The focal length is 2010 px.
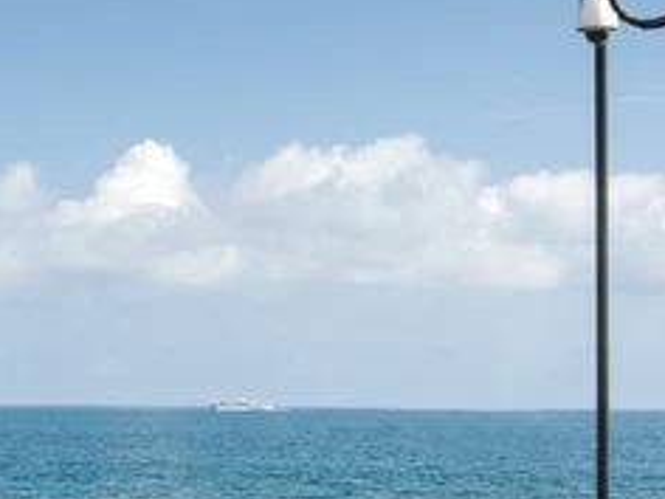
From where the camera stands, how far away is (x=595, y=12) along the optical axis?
16643 mm

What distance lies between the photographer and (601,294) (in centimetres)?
1743

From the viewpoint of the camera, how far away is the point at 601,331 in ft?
57.7

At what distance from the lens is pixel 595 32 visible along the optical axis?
16.7 m
